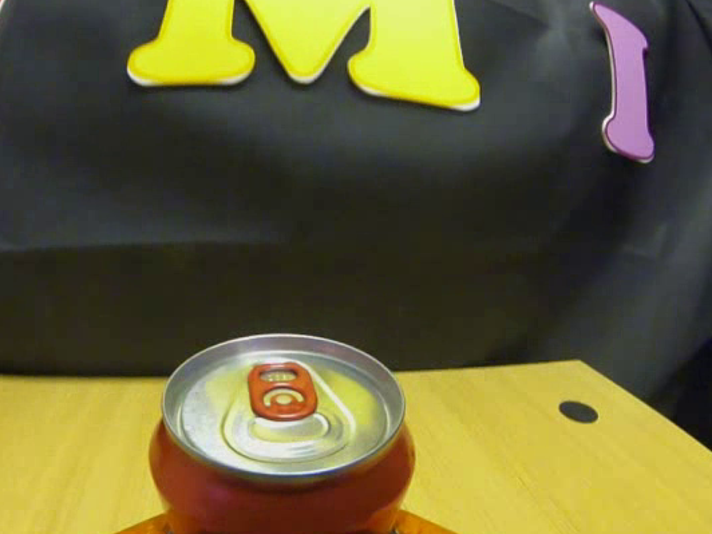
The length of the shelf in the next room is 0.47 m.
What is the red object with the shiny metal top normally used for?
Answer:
holding a drink
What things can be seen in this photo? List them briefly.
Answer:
drink can, wooden table, black cloth, colourful letters
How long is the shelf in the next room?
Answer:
0.47 m
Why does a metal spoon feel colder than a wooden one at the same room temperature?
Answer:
Metal conducts heat away from your hand faster than wood does.
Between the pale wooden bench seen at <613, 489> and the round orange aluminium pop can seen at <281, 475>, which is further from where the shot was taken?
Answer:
the pale wooden bench
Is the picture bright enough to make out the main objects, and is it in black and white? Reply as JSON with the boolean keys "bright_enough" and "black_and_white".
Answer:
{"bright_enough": true, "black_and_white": false}
